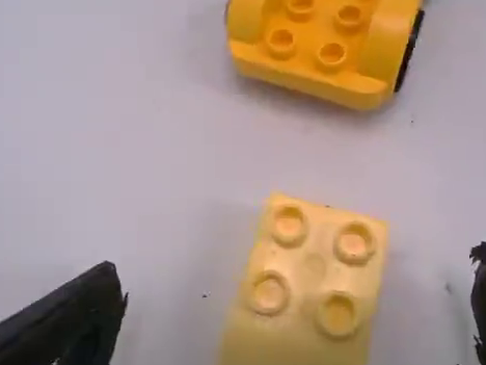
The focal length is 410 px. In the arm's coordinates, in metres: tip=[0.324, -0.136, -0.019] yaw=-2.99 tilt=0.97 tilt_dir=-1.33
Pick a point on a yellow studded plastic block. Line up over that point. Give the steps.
Yellow studded plastic block: at (299, 326)
Going straight down, the gripper lands at: (297, 282)
Error right in the picture ≈ 0.001 m
Error up in the picture ≈ -0.010 m
Picture right, in the arm's axes = (cos(yaw), sin(yaw)) = (cos(-2.99), sin(-2.99)) = (-0.989, -0.151)
Picture up, in the arm's axes = (-sin(yaw), cos(yaw)) = (0.151, -0.989)
Move = error right × picture right + error up × picture up = 0.001 × (-0.989, -0.151) + (-0.010) × (0.151, -0.989) = (-0.002, 0.010) m
Goal = tip + move = (0.324, -0.136) + (-0.002, 0.010) = (0.322, -0.126) m
Length of the move = √((-0.002)² + 0.010²) = 0.010 m
Lined up before moving (within 0.02 m)? 0.010 < 0.02, so yes
